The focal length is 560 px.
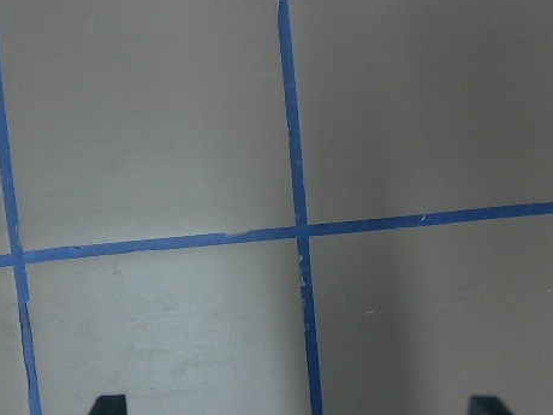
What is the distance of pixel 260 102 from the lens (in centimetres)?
46.1

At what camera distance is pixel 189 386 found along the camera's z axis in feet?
1.55

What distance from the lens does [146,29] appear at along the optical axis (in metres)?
0.45

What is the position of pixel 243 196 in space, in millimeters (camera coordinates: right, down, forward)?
(-28, -9, 465)

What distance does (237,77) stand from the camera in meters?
0.46

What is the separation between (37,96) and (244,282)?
0.758 ft

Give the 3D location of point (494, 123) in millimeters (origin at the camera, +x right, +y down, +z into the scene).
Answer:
(181, -70, 470)

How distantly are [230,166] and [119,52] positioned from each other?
13.1 centimetres

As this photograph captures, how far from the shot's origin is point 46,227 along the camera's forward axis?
1.508 ft

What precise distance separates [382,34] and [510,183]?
0.16m

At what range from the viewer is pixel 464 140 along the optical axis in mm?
470

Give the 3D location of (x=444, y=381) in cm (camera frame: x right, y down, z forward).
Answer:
(14.3, 14.9, 48.2)

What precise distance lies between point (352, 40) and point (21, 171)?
0.972 ft

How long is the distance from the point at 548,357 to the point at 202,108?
0.36 m

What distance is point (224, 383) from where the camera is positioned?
47.4cm

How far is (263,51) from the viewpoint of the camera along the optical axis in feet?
1.50

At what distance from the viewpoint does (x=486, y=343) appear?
481mm

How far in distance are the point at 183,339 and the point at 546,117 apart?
1.169 ft
